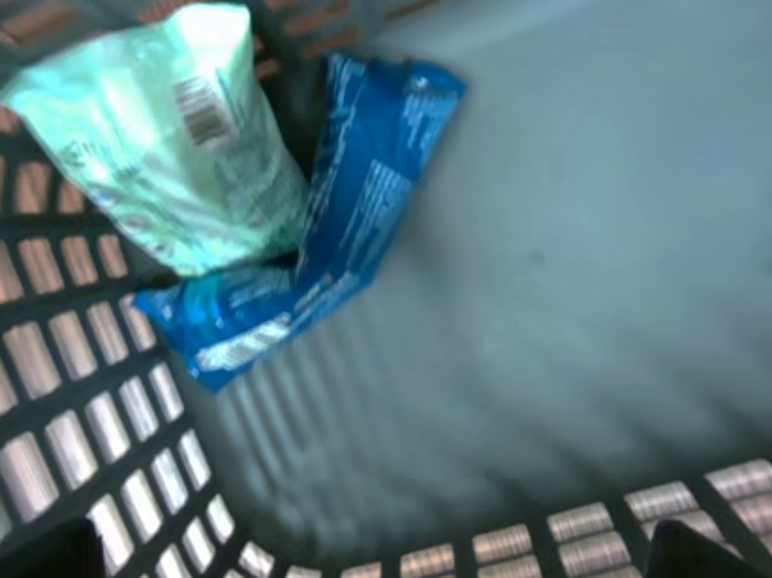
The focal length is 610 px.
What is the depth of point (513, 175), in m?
0.274
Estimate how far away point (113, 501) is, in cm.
23.4
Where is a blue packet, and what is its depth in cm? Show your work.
Pixel: (228, 314)
Edges: (188, 368), (434, 65)
Apparent size = sqrt((434 - 188)^2 + (368 - 65)^2) = 390 px
True size ≈ 16.8 cm
Depth = focal length * true size / apparent size = 610 * 16.8 / 390 = 26.3 cm
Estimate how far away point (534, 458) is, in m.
0.295
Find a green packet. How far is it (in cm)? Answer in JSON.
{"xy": [145, 111], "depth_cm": 19.9}
